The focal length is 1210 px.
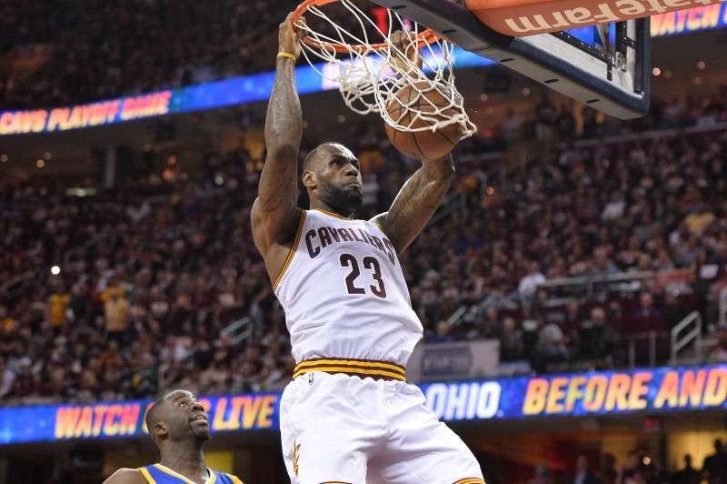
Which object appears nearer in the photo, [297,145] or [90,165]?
[297,145]

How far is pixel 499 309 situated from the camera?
46.2 ft

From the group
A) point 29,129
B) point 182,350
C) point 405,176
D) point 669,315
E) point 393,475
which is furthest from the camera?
point 29,129

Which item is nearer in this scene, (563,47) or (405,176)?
(563,47)

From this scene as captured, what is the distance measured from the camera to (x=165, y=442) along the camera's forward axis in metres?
5.27

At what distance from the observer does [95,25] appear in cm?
2578

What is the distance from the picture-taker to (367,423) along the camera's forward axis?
4.31m

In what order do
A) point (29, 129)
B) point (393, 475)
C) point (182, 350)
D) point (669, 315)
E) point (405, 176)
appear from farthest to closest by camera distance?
point (29, 129) > point (405, 176) > point (182, 350) > point (669, 315) > point (393, 475)

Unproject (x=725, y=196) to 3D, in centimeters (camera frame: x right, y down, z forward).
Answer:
(458, -58, 1527)

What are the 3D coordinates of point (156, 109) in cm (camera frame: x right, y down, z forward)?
(-382, -244, 2227)

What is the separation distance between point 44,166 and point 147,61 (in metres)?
4.04

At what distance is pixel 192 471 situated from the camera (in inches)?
206

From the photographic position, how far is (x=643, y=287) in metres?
13.3

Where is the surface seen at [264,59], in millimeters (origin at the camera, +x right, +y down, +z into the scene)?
(-1893, -3498, 23156)

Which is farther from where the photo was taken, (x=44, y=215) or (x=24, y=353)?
(x=44, y=215)

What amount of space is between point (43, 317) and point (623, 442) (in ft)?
29.3

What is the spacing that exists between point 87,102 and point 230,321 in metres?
8.73

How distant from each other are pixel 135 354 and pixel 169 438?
11314mm

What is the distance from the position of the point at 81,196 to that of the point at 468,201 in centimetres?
870

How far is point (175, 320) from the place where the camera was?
1698cm

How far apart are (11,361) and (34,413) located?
5.11ft

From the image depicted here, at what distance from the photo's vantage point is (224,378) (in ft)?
48.9

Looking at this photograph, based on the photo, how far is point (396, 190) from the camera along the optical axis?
1889 centimetres
